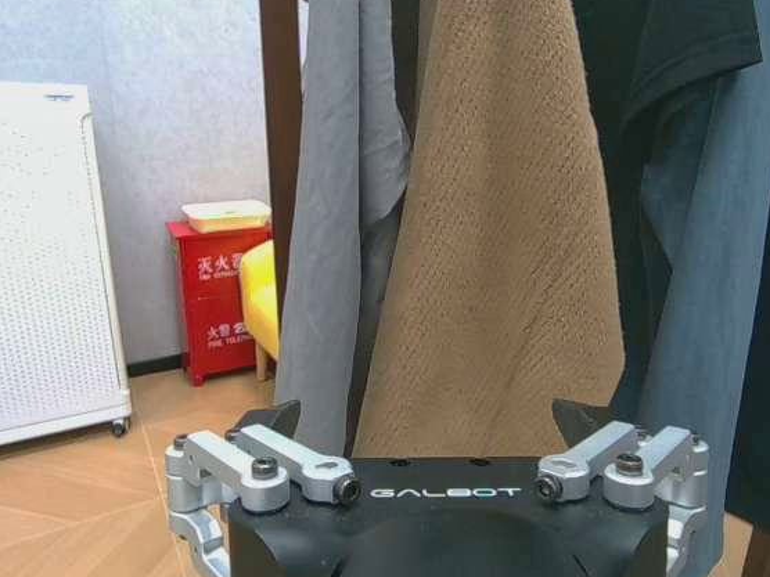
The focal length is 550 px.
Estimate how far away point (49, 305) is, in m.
1.489
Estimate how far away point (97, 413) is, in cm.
164.6
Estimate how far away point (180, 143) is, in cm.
195.3
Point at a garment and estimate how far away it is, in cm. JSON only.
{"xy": [495, 353], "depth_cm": 34.6}
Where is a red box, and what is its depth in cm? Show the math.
Pixel: (218, 343)
Opposite edges: (218, 233), (218, 372)
Span in pixels = 372 - 233 = 139 px
Real span ≈ 52.4 cm
Depth = focal length × real span / span in pixels = 550 × 52.4 / 139 = 207.3 cm
